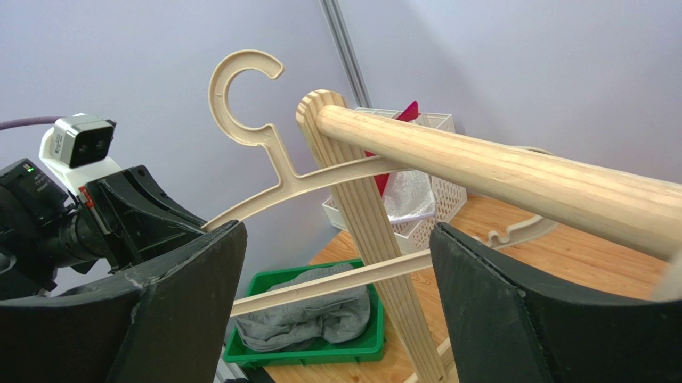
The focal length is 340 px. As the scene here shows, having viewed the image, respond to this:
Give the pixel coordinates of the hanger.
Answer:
(256, 132)

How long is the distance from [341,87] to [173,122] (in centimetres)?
47.5

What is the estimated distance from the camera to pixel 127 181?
0.328 meters

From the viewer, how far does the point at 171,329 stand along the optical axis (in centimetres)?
9.2

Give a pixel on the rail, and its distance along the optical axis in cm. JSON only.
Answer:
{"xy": [496, 167], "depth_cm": 16.5}

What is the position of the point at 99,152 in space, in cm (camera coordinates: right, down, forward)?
(-23.1, -3.7, 33.1)

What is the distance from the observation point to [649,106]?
0.561 m

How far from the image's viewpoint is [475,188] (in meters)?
0.179

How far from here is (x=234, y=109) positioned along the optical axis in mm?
811

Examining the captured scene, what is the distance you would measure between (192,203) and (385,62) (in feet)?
1.970

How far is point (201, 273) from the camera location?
0.109 m

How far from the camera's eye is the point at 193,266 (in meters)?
0.104

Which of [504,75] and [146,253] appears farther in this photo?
[504,75]

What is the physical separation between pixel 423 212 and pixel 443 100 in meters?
0.281

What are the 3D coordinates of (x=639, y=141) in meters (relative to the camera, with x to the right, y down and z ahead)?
(0.537, -0.087, 0.603)

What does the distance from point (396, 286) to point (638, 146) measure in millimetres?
533

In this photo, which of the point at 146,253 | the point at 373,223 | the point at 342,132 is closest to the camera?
the point at 342,132

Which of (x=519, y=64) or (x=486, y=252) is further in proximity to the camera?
(x=519, y=64)

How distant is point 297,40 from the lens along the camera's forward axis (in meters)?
0.876
